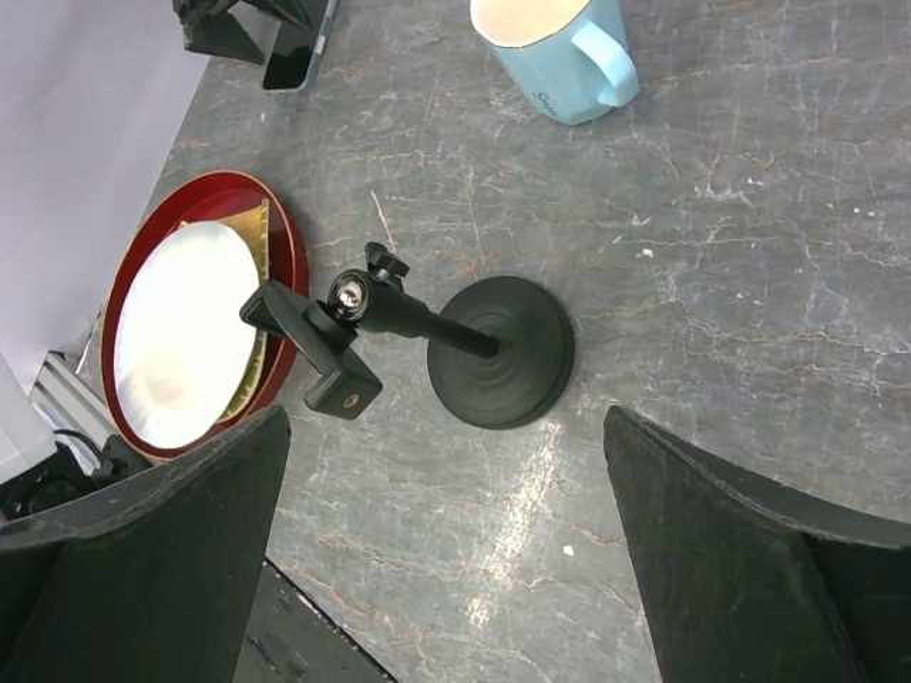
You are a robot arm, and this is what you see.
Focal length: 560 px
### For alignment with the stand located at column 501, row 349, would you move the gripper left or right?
right

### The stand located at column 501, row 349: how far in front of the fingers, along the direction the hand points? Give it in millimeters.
170 millimeters

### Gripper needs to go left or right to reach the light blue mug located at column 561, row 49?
right

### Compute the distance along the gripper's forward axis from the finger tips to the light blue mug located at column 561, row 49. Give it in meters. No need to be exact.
0.26 meters

